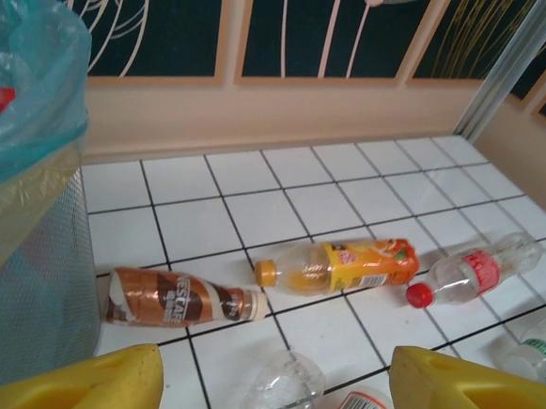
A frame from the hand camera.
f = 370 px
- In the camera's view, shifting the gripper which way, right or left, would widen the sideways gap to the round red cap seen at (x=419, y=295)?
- Left
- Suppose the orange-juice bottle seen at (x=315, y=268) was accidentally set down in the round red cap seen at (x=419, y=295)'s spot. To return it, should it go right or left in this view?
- Left
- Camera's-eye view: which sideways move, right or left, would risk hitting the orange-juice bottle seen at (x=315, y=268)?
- Right
